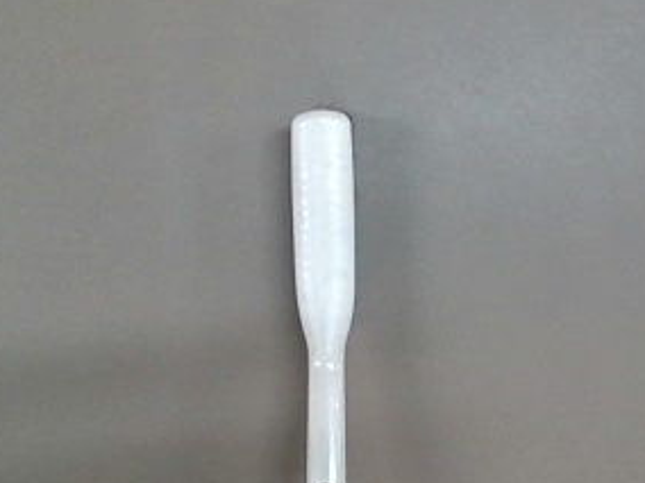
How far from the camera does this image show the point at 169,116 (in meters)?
0.614

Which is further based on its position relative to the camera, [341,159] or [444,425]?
[444,425]

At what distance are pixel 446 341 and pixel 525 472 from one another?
11.1 cm

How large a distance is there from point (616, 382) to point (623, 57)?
0.229 meters

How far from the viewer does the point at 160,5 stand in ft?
2.002

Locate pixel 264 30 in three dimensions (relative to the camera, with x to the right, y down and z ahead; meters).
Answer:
(-0.038, -0.144, 0.607)

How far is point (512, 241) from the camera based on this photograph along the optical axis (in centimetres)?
60.4

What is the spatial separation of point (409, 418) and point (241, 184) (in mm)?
200

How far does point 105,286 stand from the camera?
623mm

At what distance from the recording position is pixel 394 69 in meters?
0.603

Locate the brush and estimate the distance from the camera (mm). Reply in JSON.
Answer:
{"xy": [323, 291], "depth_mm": 568}

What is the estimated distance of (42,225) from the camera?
623mm

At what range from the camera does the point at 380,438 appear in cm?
61.6

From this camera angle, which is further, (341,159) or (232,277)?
(232,277)

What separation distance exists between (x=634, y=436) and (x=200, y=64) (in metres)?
0.400

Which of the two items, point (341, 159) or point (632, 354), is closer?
point (341, 159)

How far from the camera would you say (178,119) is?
2.014ft

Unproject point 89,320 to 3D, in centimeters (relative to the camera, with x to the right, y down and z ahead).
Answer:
(-15.8, 5.5, 62.4)
